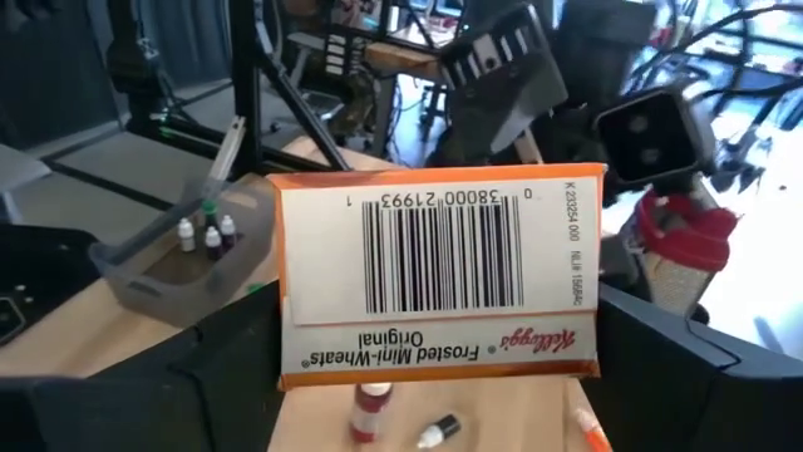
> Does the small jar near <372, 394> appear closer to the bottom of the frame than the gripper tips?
Yes.
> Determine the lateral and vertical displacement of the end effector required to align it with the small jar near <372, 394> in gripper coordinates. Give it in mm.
Shift 34 mm to the left and 211 mm down.
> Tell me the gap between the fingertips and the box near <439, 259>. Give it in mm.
It measures 31 mm.
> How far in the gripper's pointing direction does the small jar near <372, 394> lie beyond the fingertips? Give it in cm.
18.5 cm more.
